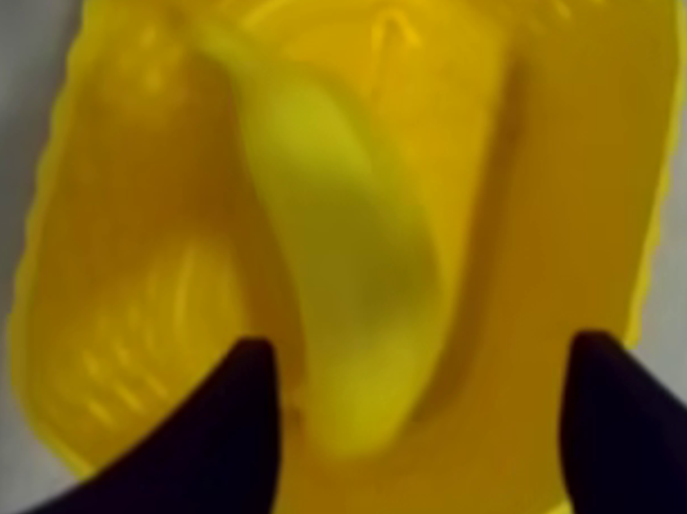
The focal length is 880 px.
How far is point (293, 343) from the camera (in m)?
0.367
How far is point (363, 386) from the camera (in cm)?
35.8
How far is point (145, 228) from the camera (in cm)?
33.8
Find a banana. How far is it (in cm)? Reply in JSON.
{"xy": [336, 258], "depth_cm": 35.8}
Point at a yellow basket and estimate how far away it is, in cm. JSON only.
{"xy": [598, 66], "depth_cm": 32.0}
